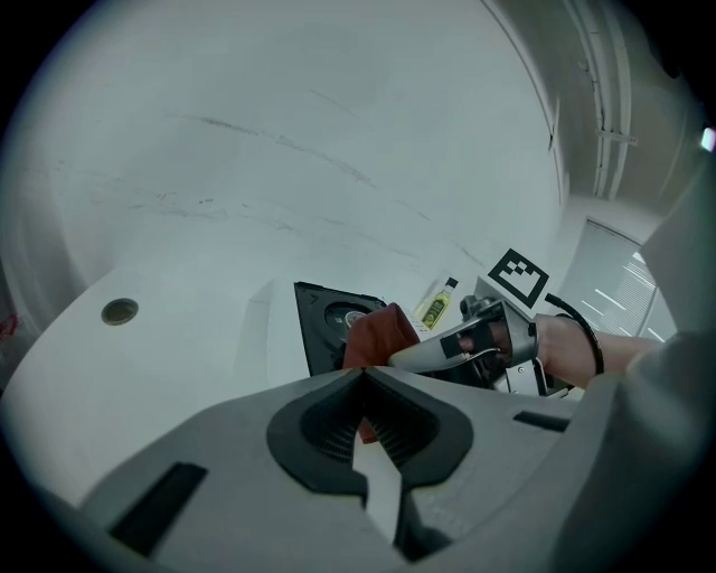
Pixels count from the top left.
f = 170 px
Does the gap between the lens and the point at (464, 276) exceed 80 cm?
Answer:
no
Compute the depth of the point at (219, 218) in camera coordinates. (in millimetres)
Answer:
~235 mm
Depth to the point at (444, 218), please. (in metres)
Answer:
~0.434 m
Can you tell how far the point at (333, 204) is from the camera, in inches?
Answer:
~12.1 in
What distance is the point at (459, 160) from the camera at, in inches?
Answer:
~14.1 in
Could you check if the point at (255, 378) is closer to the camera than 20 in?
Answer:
yes
